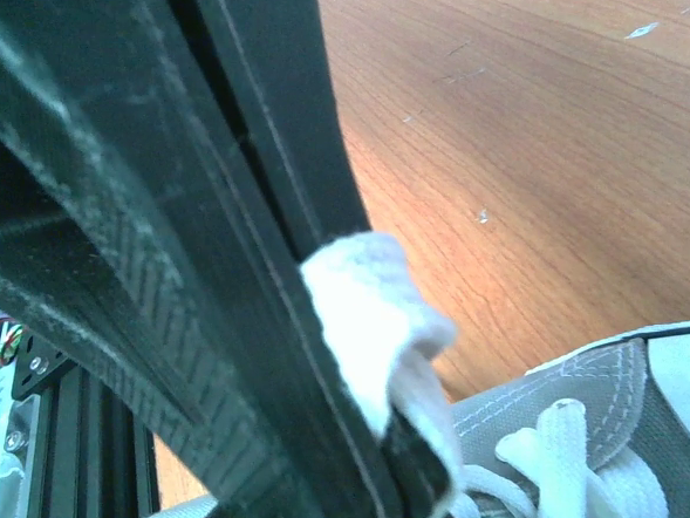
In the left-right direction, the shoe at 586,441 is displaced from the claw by 2.3 inches to the right.
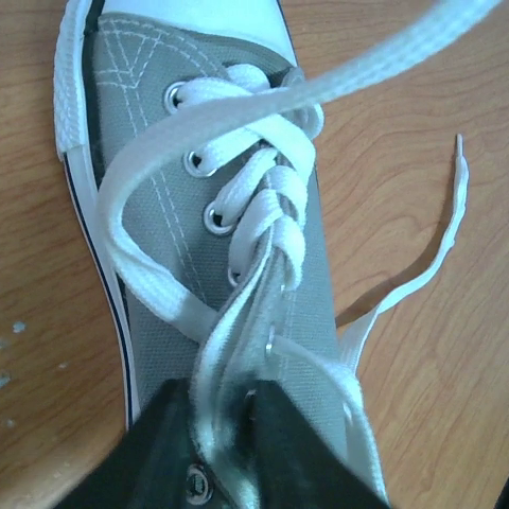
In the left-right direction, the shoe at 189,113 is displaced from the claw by 0.3 inches to the left.
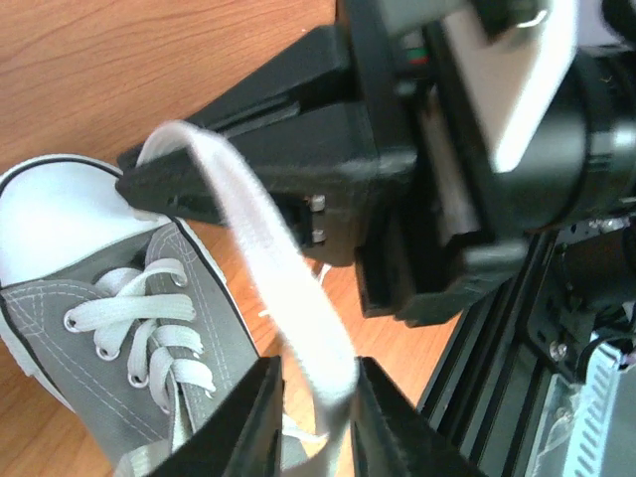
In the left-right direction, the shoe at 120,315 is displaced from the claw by 2.9 inches to the left.
